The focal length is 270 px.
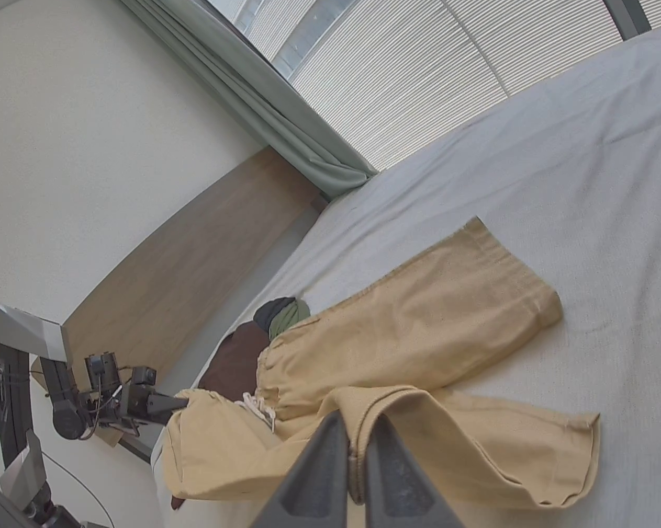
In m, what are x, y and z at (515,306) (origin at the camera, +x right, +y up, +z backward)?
(0.166, -0.038, -0.209)

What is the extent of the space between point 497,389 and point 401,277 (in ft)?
0.774

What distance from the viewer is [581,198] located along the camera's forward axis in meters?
0.251

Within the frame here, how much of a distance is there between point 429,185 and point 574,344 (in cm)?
56.2

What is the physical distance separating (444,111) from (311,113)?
60.1cm

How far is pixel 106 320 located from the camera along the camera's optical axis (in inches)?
31.36

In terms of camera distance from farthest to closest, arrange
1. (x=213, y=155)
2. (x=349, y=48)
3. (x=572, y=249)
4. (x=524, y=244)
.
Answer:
(x=213, y=155), (x=349, y=48), (x=524, y=244), (x=572, y=249)

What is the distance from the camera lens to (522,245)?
0.920 feet

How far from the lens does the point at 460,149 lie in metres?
0.687

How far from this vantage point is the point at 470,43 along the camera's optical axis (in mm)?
785

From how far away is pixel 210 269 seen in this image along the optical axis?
41.53 inches

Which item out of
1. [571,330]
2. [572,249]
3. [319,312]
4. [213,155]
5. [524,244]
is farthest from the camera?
[213,155]

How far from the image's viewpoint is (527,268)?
0.240 metres

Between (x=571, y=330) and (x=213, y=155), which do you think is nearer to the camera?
(x=571, y=330)

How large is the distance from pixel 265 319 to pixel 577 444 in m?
0.619

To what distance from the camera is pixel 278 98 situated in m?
1.148

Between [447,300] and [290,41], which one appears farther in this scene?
[290,41]

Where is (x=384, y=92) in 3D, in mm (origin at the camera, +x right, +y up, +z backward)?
(236, 783, -1097)

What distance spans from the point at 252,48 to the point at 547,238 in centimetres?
153.3

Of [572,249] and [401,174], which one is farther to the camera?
[401,174]

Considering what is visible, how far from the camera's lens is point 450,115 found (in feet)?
3.434

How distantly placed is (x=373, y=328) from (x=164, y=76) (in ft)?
5.328

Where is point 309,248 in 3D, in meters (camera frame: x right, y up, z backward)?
(-0.081, 0.058, -1.015)
